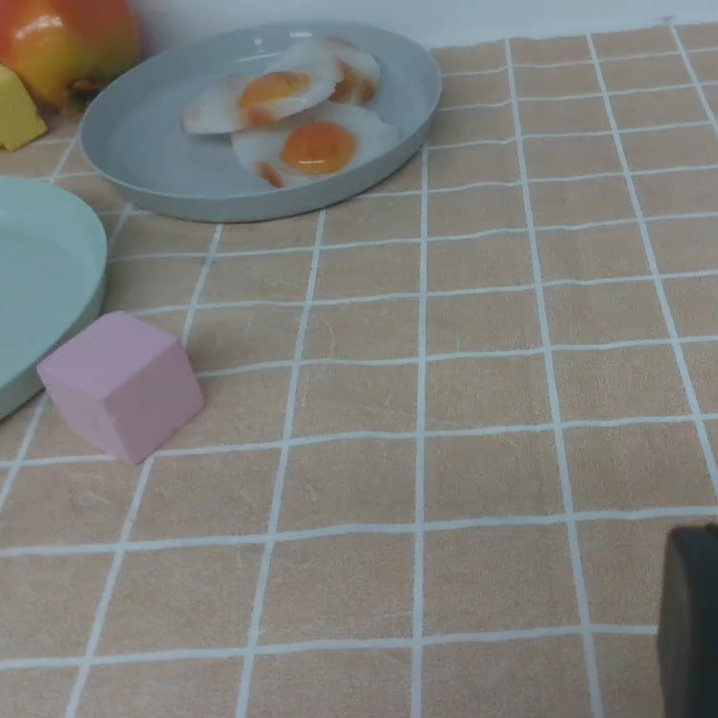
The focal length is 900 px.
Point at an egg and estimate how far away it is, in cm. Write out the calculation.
Position in the image: (297, 151)
Opposite edges: (245, 167), (383, 120)
Size in the image = sqrt((383 - 245)^2 + (167 - 120)^2) = 146 px
Real size: about 7.3 cm
Depth = focal length * real size / size in the image = 900 * 7.3 / 146 = 45.0 cm
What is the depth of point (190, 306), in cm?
38.1
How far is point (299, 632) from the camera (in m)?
0.264
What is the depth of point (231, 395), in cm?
34.0
